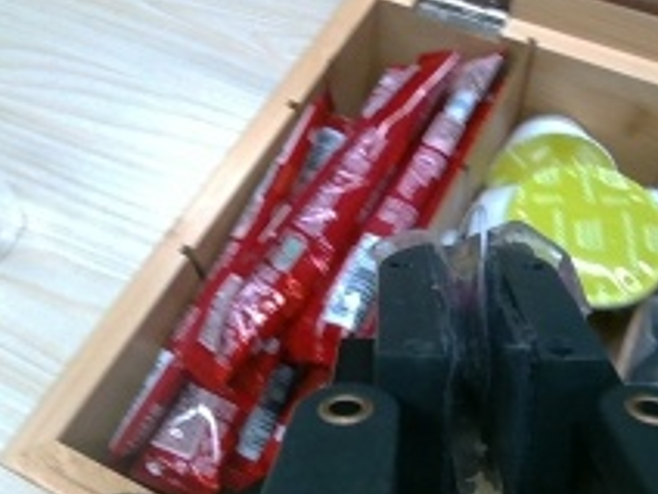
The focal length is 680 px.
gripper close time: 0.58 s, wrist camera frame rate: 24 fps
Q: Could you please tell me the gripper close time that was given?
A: The gripper close time given is 0.58 s.
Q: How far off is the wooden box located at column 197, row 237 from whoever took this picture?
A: around 0.228 m
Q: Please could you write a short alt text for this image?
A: A gripper reaches over an open wooden box holding red packets and green-lidded tubs.
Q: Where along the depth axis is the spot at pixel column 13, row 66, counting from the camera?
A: around 0.390 m
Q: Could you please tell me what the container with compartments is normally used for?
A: It is normally used for storing small items and keeping them sorted.
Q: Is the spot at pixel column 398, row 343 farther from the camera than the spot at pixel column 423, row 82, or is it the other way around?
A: the spot at pixel column 423, row 82
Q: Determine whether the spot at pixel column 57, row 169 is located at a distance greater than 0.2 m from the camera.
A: yes
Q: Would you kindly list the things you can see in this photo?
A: In view are a wooden box with compartments, several shiny red packets, some small tubs with green lids, a dark gripper and a pale wood-grain surface.
